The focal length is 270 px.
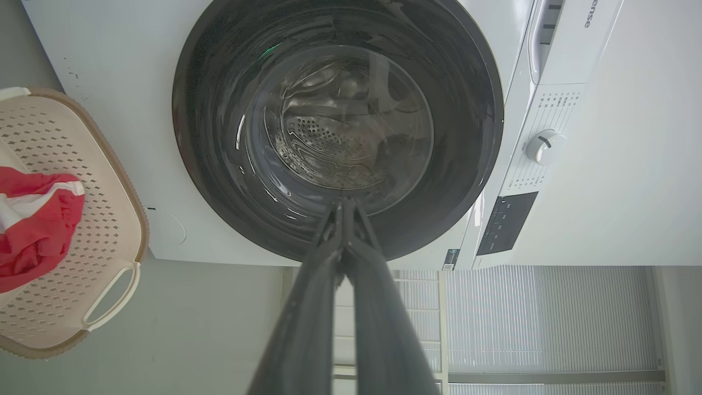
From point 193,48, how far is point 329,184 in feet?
1.026

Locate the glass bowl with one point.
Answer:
(345,136)

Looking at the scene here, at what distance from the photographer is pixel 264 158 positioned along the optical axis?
0.498 meters

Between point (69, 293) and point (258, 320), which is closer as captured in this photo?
point (69, 293)

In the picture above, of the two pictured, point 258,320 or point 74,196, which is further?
point 258,320

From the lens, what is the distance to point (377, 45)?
0.370m

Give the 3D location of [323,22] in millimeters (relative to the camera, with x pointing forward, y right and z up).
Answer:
(346, -32, 218)

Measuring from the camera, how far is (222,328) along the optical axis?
39.97 inches

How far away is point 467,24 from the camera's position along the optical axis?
0.326m

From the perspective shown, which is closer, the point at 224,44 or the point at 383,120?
the point at 224,44

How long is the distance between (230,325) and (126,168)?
0.824m

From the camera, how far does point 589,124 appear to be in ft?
1.425

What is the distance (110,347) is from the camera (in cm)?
54.9

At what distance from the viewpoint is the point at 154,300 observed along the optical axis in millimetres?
677

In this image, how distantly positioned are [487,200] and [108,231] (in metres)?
0.679

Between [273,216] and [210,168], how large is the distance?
0.137m

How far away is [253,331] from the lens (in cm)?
129.4

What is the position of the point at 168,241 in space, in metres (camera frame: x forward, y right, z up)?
(0.600, -0.404, -0.115)
